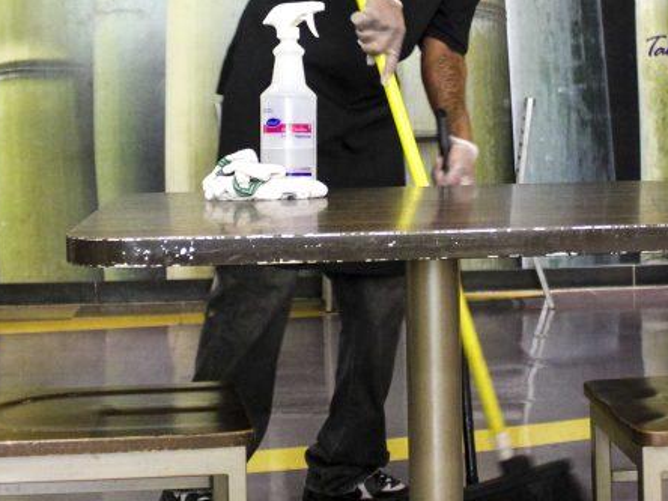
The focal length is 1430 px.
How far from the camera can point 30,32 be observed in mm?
6265

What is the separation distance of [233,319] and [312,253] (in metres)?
1.17

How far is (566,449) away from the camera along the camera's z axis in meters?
3.50

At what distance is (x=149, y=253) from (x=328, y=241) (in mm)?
178

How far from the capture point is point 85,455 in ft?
5.59

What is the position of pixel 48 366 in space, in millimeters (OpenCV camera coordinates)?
(-963, 388, 4867)

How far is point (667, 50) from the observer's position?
258 inches

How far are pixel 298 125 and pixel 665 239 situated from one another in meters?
0.66

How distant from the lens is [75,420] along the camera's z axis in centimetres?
180

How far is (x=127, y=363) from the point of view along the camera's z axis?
489 cm

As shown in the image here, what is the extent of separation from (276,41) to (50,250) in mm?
3990

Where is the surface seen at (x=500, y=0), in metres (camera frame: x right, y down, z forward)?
(0.75, -1.13, 6.39)

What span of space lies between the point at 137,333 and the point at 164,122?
1138 millimetres

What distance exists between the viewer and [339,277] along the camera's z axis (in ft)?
8.91

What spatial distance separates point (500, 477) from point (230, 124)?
81 centimetres

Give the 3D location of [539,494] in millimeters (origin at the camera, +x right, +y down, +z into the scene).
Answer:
(313, 369, 2214)

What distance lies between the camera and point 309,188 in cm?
191

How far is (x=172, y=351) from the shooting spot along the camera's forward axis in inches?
201
